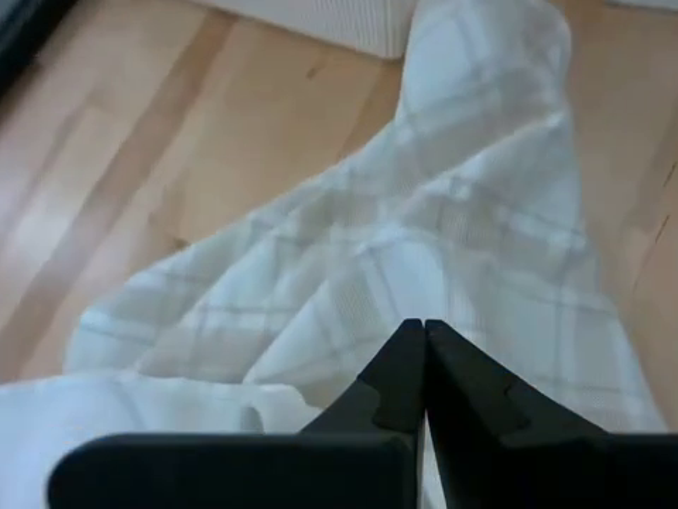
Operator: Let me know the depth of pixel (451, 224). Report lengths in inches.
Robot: 8.1
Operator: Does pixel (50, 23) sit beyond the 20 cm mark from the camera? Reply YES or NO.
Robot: YES.
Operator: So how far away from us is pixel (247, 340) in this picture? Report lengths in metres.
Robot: 0.254
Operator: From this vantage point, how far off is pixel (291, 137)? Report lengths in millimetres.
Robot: 293
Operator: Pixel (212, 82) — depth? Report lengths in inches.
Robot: 12.5
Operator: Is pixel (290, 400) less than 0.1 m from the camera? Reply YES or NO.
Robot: NO.
